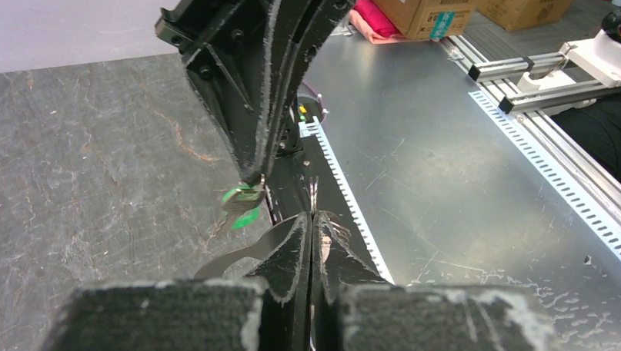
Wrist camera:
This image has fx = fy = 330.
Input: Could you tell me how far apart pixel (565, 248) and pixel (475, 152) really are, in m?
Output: About 0.205 m
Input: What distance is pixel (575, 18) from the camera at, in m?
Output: About 2.874 m
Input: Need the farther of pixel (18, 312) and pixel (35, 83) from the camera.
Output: Pixel (35, 83)
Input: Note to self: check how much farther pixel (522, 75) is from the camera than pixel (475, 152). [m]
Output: About 0.137 m
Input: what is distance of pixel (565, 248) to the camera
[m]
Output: About 0.477 m
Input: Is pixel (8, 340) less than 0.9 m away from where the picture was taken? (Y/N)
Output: Y
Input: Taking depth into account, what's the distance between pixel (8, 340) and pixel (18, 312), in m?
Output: About 0.030 m
